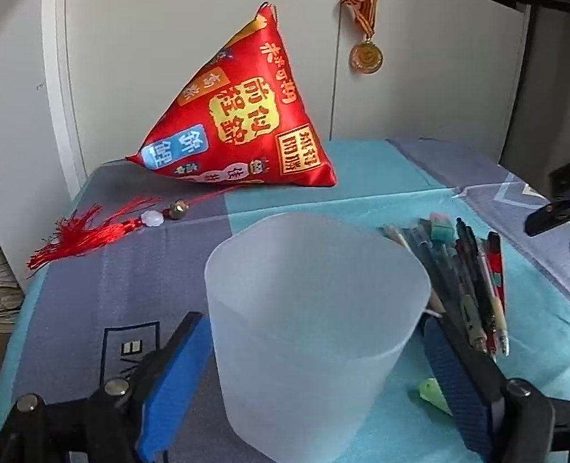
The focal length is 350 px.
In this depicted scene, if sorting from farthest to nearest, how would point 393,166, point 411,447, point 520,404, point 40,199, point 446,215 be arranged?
point 40,199 > point 393,166 > point 446,215 > point 411,447 > point 520,404

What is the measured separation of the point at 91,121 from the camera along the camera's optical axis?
1.848ft

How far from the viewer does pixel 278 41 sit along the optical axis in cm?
32.0

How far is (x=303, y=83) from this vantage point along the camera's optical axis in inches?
24.66

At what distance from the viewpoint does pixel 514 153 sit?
0.831 m

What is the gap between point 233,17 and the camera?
20.60 inches

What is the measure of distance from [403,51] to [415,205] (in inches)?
18.40

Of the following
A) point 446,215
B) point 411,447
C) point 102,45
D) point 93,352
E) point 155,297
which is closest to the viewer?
point 411,447

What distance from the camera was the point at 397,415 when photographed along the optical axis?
0.157 metres

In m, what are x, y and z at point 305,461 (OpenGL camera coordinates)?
(0.006, -0.102, -0.128)

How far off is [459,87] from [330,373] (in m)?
0.825

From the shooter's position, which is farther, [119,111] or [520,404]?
[119,111]

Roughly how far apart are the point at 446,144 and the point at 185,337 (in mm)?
543

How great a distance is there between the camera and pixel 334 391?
0.092 m

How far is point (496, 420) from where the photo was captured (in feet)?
0.187

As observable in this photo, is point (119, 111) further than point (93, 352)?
Yes

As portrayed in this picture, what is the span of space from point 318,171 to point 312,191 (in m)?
0.023

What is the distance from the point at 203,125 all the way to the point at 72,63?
44.5 cm

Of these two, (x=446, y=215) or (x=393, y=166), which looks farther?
(x=393, y=166)

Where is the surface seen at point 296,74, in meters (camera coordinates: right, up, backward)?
(0.017, 0.302, -0.613)

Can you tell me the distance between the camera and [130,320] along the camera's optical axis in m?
0.209

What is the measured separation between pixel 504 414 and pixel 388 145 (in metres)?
0.473

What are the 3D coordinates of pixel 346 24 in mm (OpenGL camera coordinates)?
(110, 401, -572)
